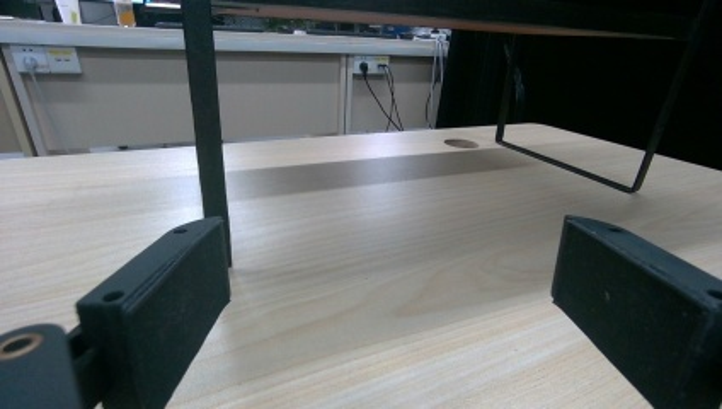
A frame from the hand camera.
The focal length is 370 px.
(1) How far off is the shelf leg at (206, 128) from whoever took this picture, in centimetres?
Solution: Roughly 22.9 cm
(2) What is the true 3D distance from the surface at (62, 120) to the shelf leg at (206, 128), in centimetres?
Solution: Roughly 131.5 cm
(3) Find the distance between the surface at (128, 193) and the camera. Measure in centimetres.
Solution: Roughly 39.1 cm
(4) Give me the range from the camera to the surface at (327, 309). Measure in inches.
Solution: Roughly 9.4 in
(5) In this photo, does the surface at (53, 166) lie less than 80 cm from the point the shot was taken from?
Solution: Yes
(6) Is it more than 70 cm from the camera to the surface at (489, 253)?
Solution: No
